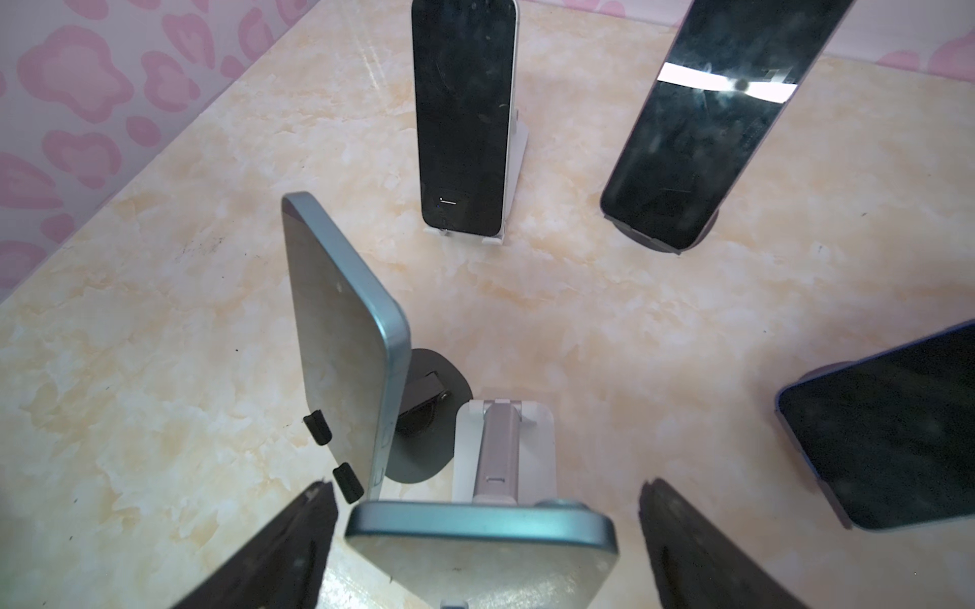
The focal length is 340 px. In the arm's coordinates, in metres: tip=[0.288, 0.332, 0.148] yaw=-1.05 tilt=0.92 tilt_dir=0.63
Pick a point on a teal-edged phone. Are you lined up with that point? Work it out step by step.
Teal-edged phone: at (480, 532)
Where the gripper would land if it went straight down: (480, 501)
Gap right in the image: about 0.001 m
Gap up in the image: about -0.005 m
Image right, in the arm's axes = (cos(yaw), sin(yaw)) = (cos(-1.05), sin(-1.05)) = (0.498, -0.867)
Image up, in the arm's axes = (-sin(yaw), cos(yaw)) = (0.867, 0.498)
Move = gap right * image right + gap up * image up = 0.001 * (0.498, -0.867) + (-0.005) * (0.867, 0.498) = (-0.004, -0.003) m
New position = tip + move = (0.288, 0.332) + (-0.004, -0.003) = (0.284, 0.329) m
Distance to move = sqrt((-0.004)^2 + (-0.003)^2) = 0.005 m
Lined up (within 0.02 m)? 0.005 < 0.02, so yes
